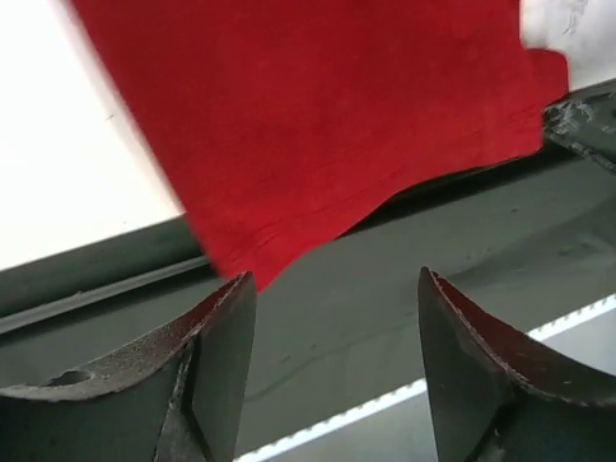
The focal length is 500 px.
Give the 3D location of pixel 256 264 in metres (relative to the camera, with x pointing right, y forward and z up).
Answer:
(-0.022, 0.218, -0.014)

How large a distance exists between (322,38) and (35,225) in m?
0.128

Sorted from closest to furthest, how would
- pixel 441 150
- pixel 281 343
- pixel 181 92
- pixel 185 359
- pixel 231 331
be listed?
1. pixel 185 359
2. pixel 231 331
3. pixel 181 92
4. pixel 441 150
5. pixel 281 343

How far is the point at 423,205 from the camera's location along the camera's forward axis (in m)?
0.248

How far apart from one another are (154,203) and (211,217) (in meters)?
0.024

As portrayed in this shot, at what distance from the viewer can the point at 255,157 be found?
197 millimetres

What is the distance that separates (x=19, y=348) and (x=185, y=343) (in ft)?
0.501

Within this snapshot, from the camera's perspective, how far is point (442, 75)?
0.195 metres

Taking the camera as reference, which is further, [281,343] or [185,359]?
[281,343]

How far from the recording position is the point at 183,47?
0.574 feet

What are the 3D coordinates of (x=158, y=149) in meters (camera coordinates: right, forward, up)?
(-0.056, 0.189, 0.031)

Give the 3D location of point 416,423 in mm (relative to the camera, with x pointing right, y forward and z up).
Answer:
(71, 321, -125)

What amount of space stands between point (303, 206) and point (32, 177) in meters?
0.101

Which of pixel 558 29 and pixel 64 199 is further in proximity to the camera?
pixel 558 29

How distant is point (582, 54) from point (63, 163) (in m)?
0.242

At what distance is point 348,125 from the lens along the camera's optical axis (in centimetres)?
19.7

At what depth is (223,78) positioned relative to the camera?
0.597ft

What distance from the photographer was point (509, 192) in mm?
261

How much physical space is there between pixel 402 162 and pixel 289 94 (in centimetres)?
5.7

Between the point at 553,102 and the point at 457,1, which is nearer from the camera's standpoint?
the point at 457,1

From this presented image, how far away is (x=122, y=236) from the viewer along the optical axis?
0.205 meters

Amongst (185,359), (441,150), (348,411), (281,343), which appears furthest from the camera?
(348,411)

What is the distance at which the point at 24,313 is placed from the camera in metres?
0.206
